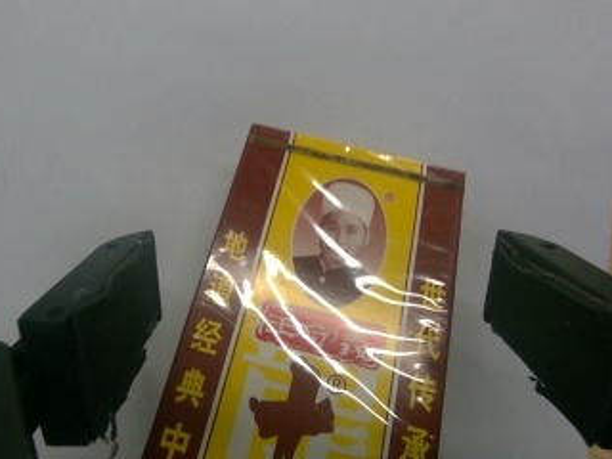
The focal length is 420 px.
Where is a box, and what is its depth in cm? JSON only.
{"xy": [310, 364], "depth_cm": 8.9}
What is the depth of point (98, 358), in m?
0.065
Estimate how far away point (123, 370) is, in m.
0.071
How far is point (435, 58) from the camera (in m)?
0.151
